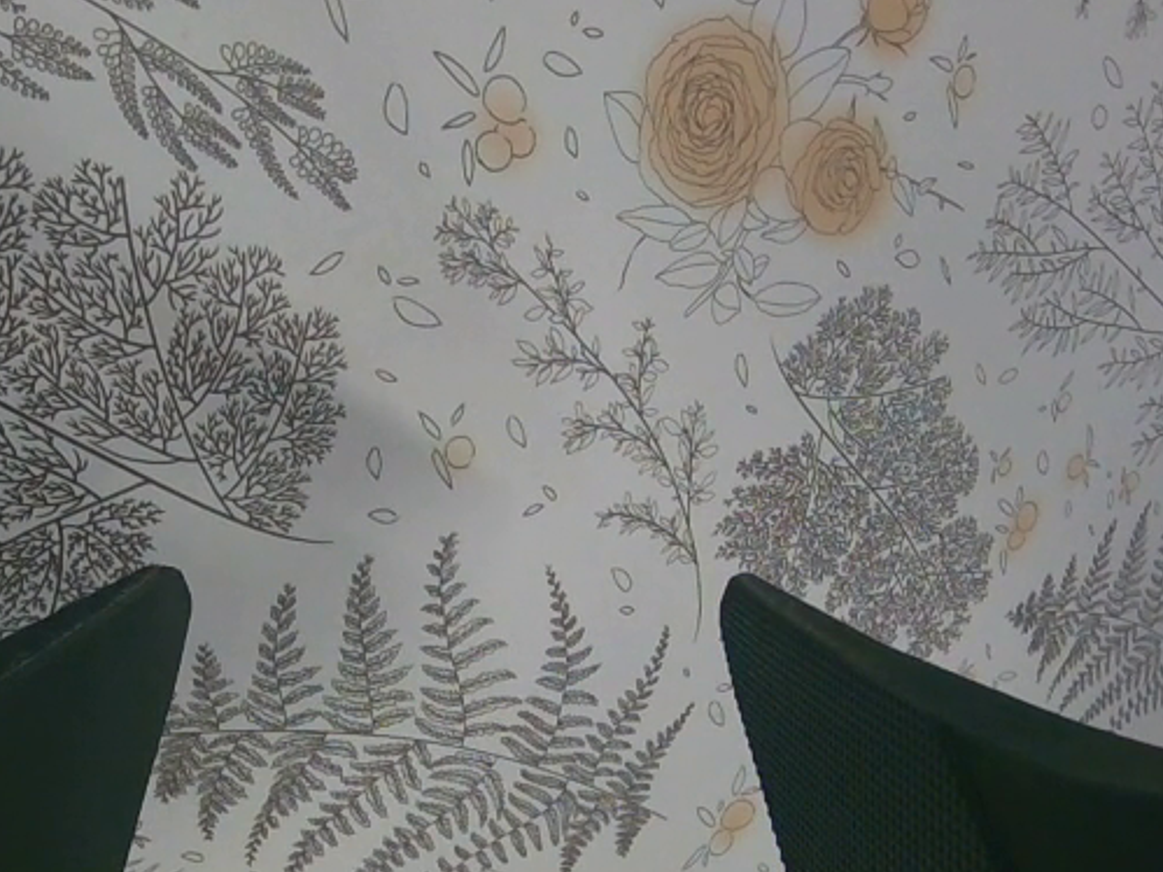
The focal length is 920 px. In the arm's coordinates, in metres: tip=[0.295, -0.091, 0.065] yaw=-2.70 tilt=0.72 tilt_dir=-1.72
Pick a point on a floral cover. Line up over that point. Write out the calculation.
Floral cover: at (474, 266)
Where the gripper would land: (346, 508)
Offset right in the picture ~ 0.028 m
Offset up in the picture ~ 0.048 m
Picture right, in the arm's axes = (cos(yaw), sin(yaw)) = (cos(-2.70), sin(-2.70)) = (-0.904, -0.427)
Picture up, in the arm's axes = (-sin(yaw), cos(yaw)) = (0.427, -0.904)
Move = offset right * picture right + offset up * picture up = 0.028 * (-0.904, -0.427) + 0.048 * (0.427, -0.904) = (-0.005, -0.055) m
Goal = tip + move = (0.295, -0.091) + (-0.005, -0.055) = (0.290, -0.146) m
Length of the move = sqrt((-0.005)**2 + (-0.055)**2) = 0.055 m
Lined up before the move (within 0.02 m)? 0.055 >= 0.02, so no
